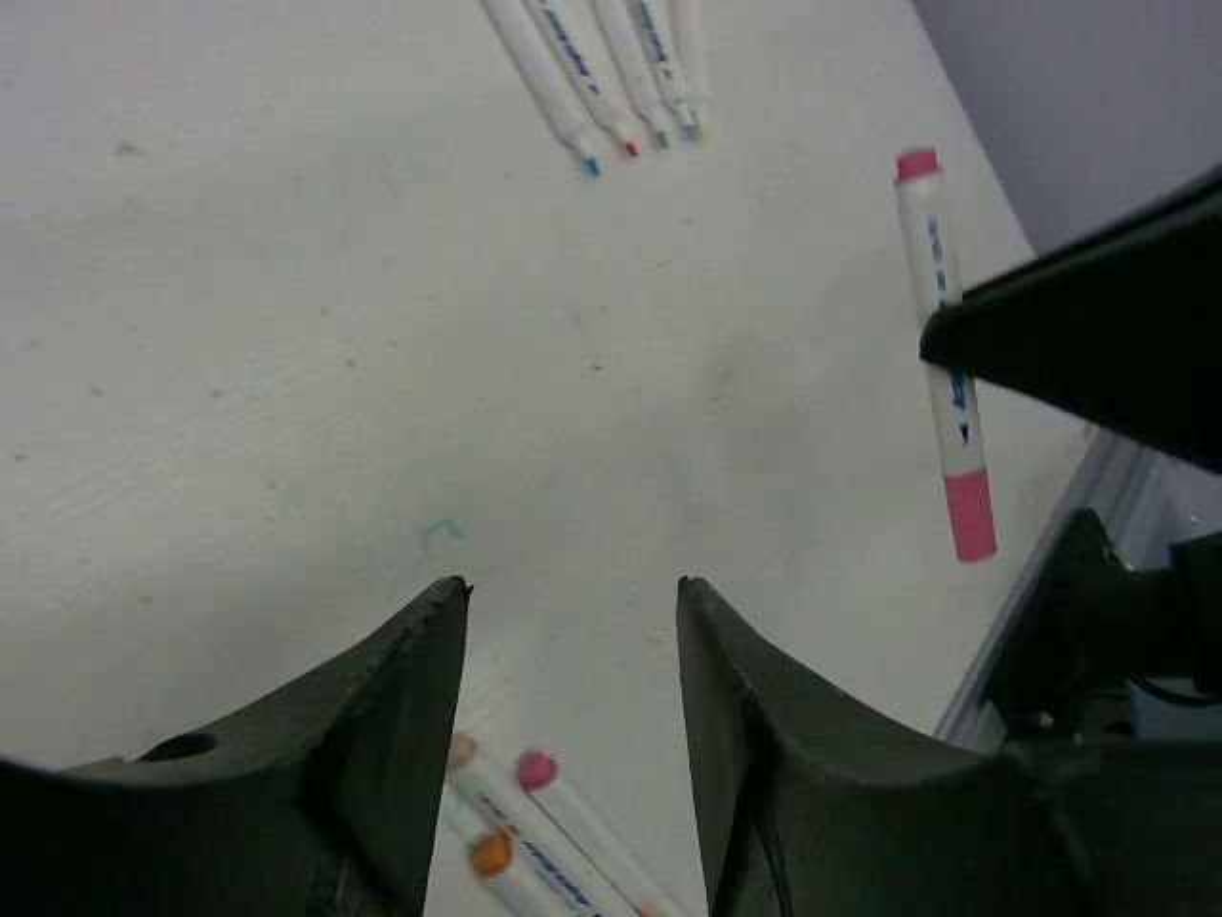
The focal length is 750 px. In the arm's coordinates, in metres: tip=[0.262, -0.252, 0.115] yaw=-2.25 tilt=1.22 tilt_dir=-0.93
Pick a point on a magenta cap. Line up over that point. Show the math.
Magenta cap: pixel (913, 163)
Spot straight below the gripper: (400, 626)
Gap right in the image ≈ 0.076 m
Gap up in the image ≈ 0.111 m
Image right, in the arm's axes = (cos(yaw), sin(yaw)) = (cos(-2.25), sin(-2.25)) = (-0.628, -0.778)
Image up, in the arm's axes = (-sin(yaw), cos(yaw)) = (0.778, -0.628)
Move = gap right × image right + gap up × image up = 0.076 × (-0.628, -0.778) + 0.111 × (0.778, -0.628) = (0.039, -0.129) m
Target = tip + move = (0.262, -0.252) + (0.039, -0.129) = (0.301, -0.381) m
Distance to move = √(0.039² + (-0.129)²) = 0.135 m
Already lined up (within 0.02 m)? 0.135 ≥ 0.02, so no
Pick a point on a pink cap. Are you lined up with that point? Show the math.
Pink cap: pixel (969, 505)
Spot straight below the gripper: (400, 626)
Gap right in the image ≈ 0.129 m
Gap up in the image ≈ 0.033 m
Image right, in the arm's axes = (cos(yaw), sin(yaw)) = (cos(-2.25), sin(-2.25)) = (-0.628, -0.778)
Image up, in the arm's axes = (-sin(yaw), cos(yaw)) = (0.778, -0.628)
Move = gap right × image right + gap up × image up = 0.129 × (-0.628, -0.778) + 0.033 × (0.778, -0.628) = (-0.055, -0.121) m
Target = tip + move = (0.262, -0.252) + (-0.055, -0.121) = (0.207, -0.373) m
Distance to move = √((-0.055)² + (-0.121)²) = 0.133 m
Lined up (within 0.02 m)? 0.133 ≥ 0.02, so no
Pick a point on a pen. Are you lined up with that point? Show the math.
Pen: pixel (541, 71)
Spot straight below the gripper: (400, 626)
Gap right in the image ≈ 0.037 m
Gap up in the image ≈ 0.233 m
Image right, in the arm's axes = (cos(yaw), sin(yaw)) = (cos(-2.25), sin(-2.25)) = (-0.628, -0.778)
Image up, in the arm's axes = (-sin(yaw), cos(yaw)) = (0.778, -0.628)
Move = gap right × image right + gap up × image up = 0.037 × (-0.628, -0.778) + 0.233 × (0.778, -0.628) = (0.158, -0.175) m
Target = tip + move = (0.262, -0.252) + (0.158, -0.175) = (0.420, -0.427) m
Distance to move = √(0.158² + (-0.175)²) = 0.236 m
Lined up (within 0.02 m)? 0.236 ≥ 0.02, so no
